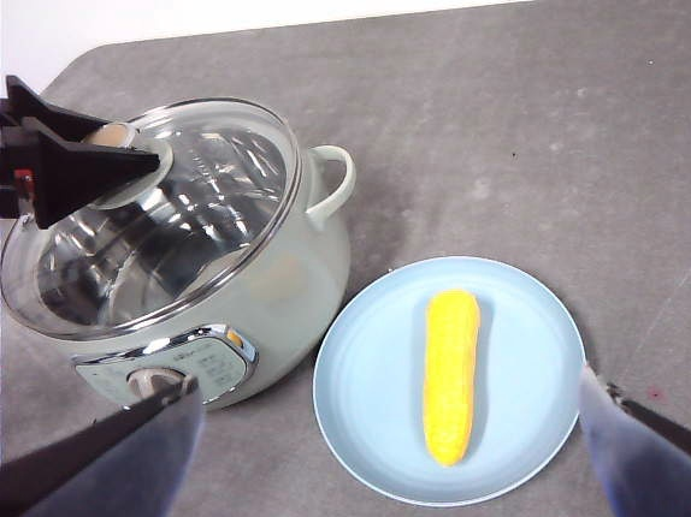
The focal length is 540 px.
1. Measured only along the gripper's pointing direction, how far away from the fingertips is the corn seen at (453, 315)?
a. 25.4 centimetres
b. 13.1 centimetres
a. 25.4 centimetres
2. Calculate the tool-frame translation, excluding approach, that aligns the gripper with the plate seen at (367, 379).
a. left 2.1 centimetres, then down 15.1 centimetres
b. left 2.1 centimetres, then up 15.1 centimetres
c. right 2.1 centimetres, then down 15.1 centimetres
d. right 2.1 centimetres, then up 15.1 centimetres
a. left 2.1 centimetres, then down 15.1 centimetres
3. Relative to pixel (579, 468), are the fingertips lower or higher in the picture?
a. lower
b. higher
b. higher
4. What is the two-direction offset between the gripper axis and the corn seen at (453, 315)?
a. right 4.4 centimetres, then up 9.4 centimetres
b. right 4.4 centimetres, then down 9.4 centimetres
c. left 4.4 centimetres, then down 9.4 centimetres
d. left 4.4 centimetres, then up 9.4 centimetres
b. right 4.4 centimetres, then down 9.4 centimetres
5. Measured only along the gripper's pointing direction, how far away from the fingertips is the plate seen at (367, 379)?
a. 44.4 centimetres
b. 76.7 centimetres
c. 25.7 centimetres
c. 25.7 centimetres
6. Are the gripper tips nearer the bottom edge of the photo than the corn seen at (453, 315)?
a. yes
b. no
a. yes
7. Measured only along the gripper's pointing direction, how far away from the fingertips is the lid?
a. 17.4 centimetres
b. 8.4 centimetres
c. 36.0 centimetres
c. 36.0 centimetres
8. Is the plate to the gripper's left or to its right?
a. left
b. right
a. left
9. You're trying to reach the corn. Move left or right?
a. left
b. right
b. right
